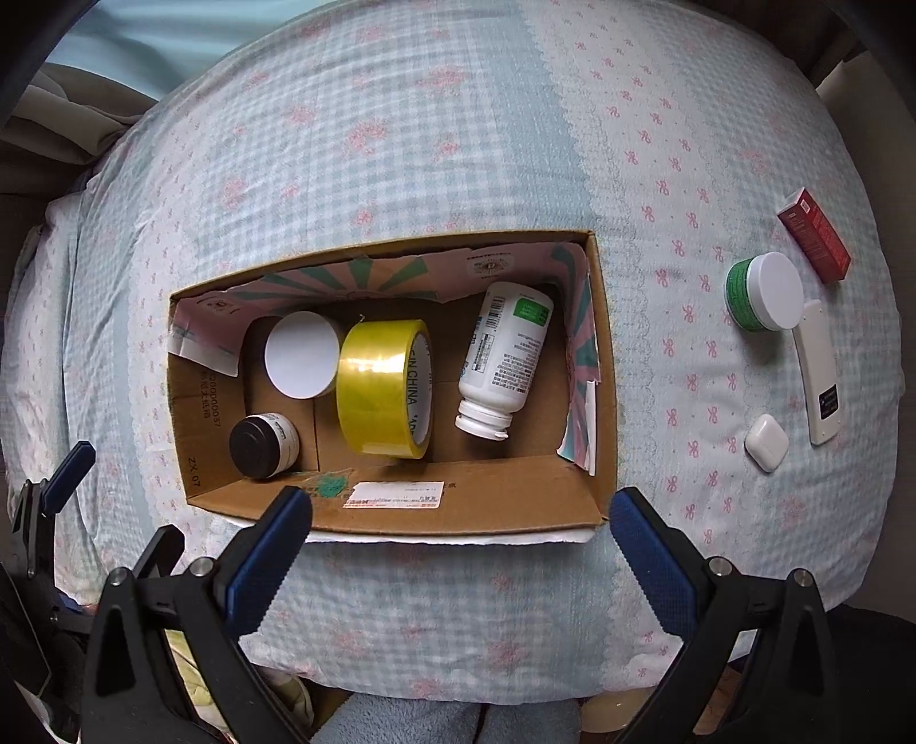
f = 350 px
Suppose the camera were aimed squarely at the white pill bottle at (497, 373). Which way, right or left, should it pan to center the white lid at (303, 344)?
Left.
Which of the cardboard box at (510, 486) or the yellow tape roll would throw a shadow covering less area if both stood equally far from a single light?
The yellow tape roll.
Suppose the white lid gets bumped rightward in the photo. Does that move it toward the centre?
Yes.
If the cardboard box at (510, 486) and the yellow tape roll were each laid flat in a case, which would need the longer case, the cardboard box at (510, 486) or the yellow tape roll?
The cardboard box.
